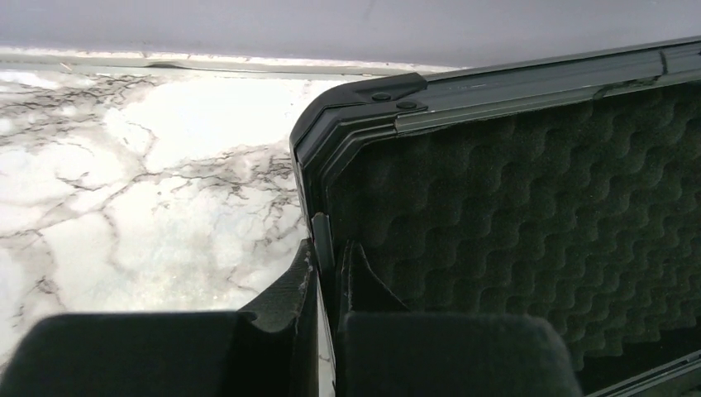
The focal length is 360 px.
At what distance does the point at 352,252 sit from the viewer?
0.123 m

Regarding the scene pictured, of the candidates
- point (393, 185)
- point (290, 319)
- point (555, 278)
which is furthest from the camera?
point (555, 278)

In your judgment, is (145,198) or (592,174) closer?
(592,174)

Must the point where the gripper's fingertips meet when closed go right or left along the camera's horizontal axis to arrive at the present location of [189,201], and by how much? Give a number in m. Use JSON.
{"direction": "left", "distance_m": 0.113}

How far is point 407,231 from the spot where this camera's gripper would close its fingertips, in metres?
0.031

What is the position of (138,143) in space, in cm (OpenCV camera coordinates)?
(-15.9, -4.4, 26.3)

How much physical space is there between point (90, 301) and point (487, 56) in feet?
1.194

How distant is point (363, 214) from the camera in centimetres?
14.1

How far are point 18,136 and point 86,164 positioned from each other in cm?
4.8

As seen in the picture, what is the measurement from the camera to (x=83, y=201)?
0.249 metres

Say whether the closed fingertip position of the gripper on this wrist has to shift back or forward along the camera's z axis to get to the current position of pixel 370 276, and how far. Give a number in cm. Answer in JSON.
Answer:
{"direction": "back", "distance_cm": 4.7}

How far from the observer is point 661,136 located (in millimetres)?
178

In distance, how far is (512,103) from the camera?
0.375 feet

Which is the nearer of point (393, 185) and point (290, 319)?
point (290, 319)

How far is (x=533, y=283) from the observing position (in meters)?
0.191

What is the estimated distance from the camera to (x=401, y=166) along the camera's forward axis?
0.458 ft

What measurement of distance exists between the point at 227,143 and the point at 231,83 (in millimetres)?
50

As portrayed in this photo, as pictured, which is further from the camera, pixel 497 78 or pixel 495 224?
pixel 495 224

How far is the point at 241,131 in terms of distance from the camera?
27.8 cm

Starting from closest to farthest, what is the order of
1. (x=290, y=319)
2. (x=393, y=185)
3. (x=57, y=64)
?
(x=290, y=319), (x=393, y=185), (x=57, y=64)

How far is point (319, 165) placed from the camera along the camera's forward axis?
109 mm

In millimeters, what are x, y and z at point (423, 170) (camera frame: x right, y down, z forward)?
(28, -13, 144)

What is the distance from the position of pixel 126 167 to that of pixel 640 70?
299 mm

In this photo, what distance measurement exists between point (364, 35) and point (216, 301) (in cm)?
22.8

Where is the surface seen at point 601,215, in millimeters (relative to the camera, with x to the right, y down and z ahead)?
(132, 7, 190)

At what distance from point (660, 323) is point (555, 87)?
224 millimetres

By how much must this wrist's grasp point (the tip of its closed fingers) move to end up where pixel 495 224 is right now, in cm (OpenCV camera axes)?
(7.4, -0.8, 1.9)
